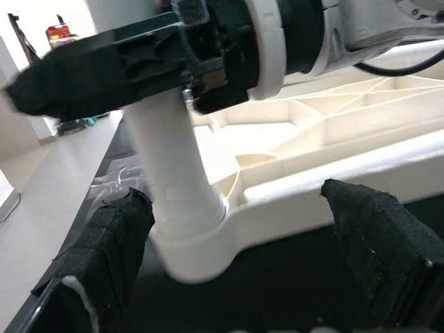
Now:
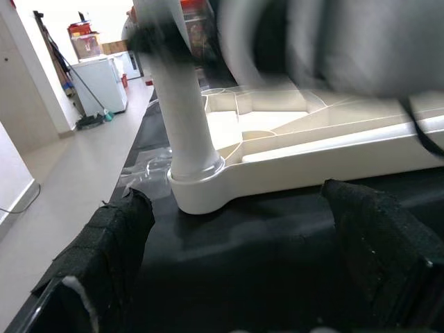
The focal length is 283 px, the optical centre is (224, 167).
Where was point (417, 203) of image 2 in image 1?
hidden
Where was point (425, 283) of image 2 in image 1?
on the gripper
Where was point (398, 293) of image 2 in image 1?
on the gripper
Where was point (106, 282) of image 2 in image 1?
on the gripper
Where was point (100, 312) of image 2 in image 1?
on the gripper
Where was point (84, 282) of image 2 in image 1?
on the gripper
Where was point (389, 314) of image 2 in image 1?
on the gripper
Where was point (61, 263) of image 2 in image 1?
on the gripper
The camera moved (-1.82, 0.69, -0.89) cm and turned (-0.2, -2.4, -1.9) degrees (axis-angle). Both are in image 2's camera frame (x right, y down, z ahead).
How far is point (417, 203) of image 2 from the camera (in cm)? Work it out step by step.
Same point in image 1: hidden, so can't triangulate
Estimated depth ≈ 22.9 cm
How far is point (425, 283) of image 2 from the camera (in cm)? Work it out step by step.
Same point in image 1: it moves with the camera, so can't triangulate
Estimated depth ≈ 5.9 cm
